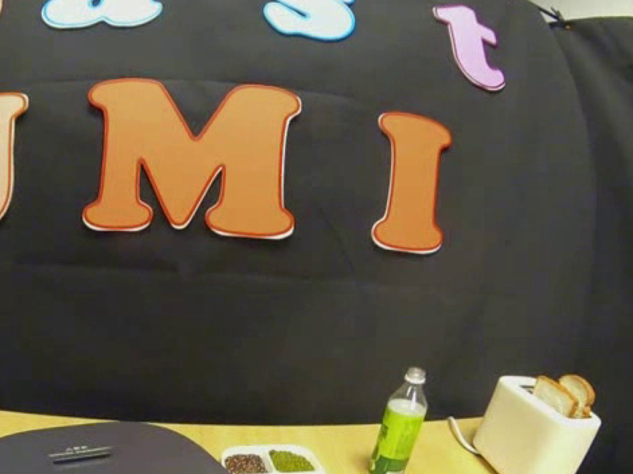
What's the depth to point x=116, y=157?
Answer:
0.671 m.
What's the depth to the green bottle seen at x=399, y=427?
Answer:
0.581 m.
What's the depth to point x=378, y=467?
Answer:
0.586 m.
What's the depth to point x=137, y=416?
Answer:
0.702 m.
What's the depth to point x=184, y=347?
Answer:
0.724 m.
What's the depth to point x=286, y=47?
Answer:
0.772 m.
